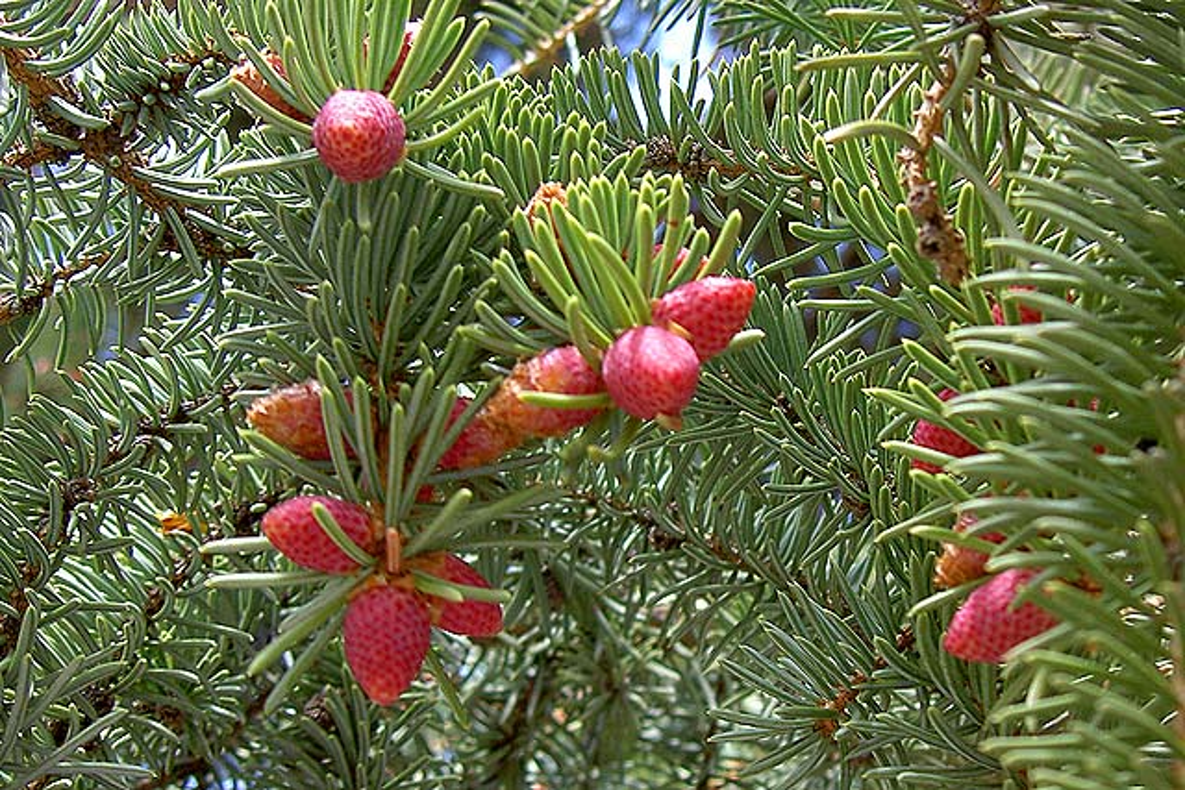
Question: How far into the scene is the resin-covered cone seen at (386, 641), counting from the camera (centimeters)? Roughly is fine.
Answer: The distance between the lens and the resin-covered cone seen at (386, 641) is 29 centimeters.

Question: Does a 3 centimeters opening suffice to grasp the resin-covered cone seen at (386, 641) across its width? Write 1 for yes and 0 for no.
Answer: 1

